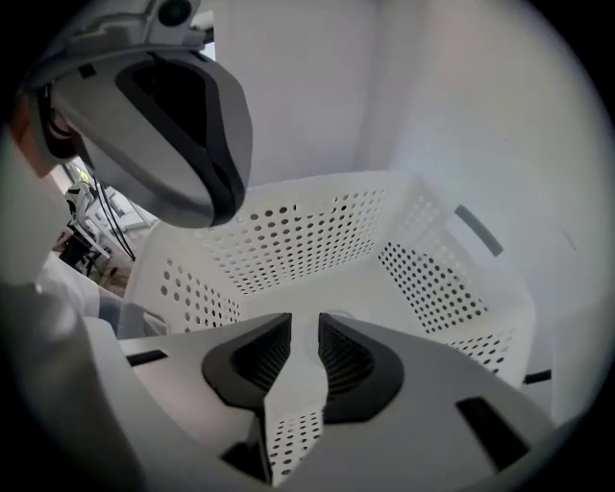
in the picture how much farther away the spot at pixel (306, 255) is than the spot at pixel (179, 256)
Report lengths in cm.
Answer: 9.8 cm.
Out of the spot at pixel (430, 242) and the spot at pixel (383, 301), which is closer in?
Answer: The spot at pixel (430, 242).
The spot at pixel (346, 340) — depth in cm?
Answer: 6.9 cm.
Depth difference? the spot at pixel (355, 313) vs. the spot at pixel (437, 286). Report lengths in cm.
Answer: 8.4 cm.
